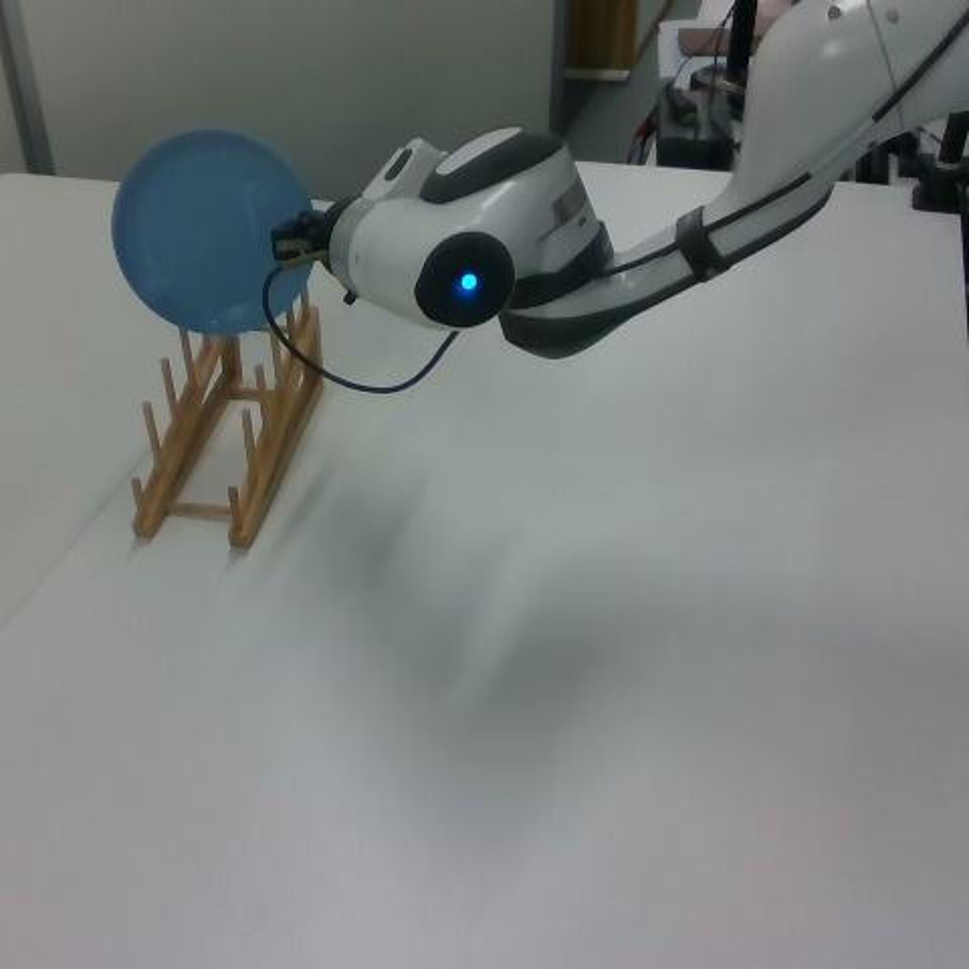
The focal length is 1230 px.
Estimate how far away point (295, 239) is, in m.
1.076
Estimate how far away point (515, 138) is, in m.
0.894
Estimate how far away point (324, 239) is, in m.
1.031
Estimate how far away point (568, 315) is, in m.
0.931
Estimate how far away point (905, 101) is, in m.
0.801
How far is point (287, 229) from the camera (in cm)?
108.8
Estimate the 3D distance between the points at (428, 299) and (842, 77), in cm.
30.2
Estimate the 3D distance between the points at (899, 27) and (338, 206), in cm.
43.7
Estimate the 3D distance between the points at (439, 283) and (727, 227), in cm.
22.0
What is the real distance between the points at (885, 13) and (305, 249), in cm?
48.4
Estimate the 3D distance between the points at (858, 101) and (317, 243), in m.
0.431
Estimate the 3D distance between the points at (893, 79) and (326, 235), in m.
0.435
